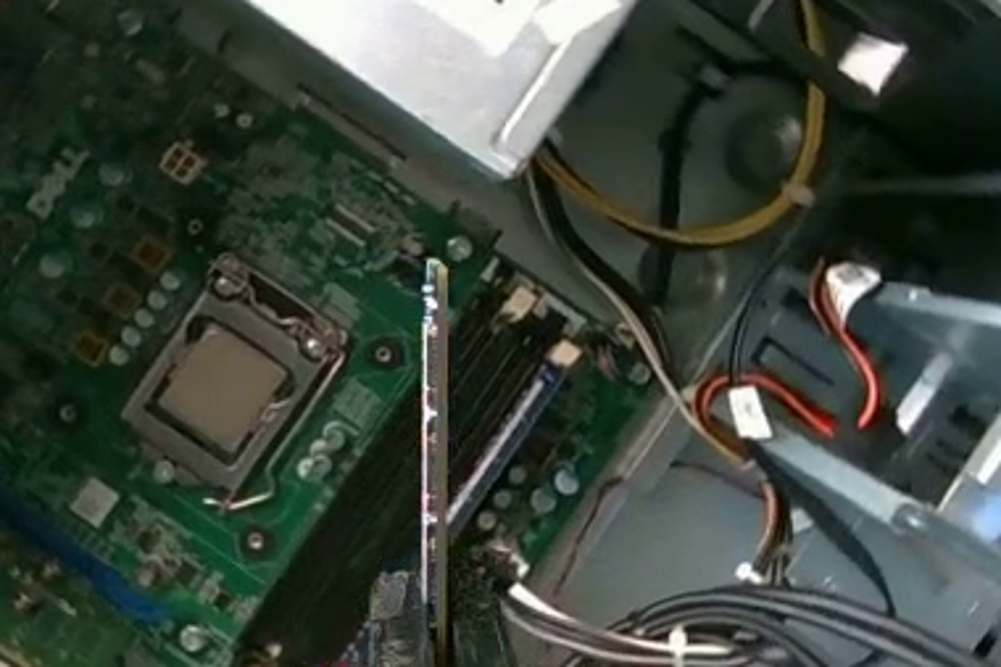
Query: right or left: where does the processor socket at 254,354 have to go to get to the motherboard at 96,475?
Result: Left
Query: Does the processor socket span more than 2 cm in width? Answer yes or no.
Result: Yes
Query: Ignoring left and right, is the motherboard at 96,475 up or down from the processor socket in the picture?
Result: Down
